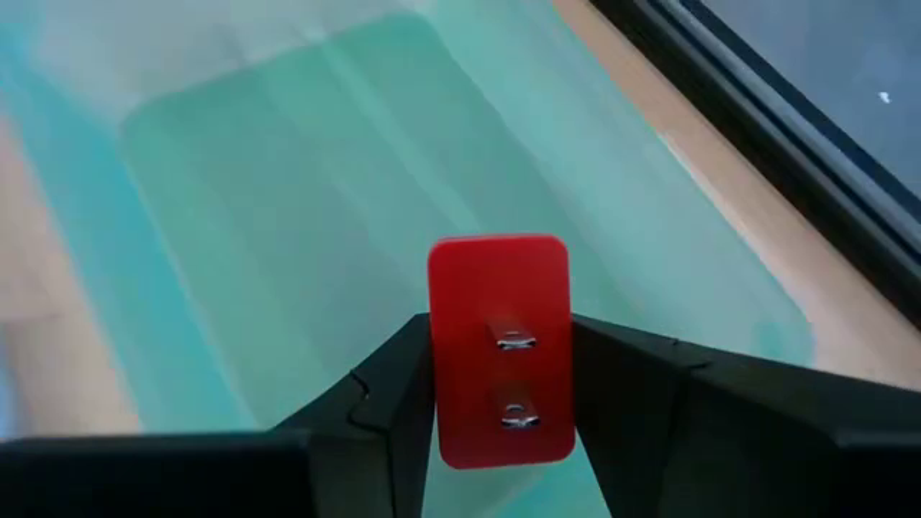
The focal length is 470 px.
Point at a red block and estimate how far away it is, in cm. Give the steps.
Location: (501, 288)
Endpoints: (496, 237), (508, 465)
Span in the image = √((508 - 496)² + (465 - 237)²) = 228 px
True span ≈ 4.5 cm
Depth = focal length × true span / span in the image = 470 × 4.5 / 228 = 9.3 cm
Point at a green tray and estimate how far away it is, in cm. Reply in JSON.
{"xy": [331, 187], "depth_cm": 21.7}
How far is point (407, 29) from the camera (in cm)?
25.4
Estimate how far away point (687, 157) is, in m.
0.252
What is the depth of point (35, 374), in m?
0.175
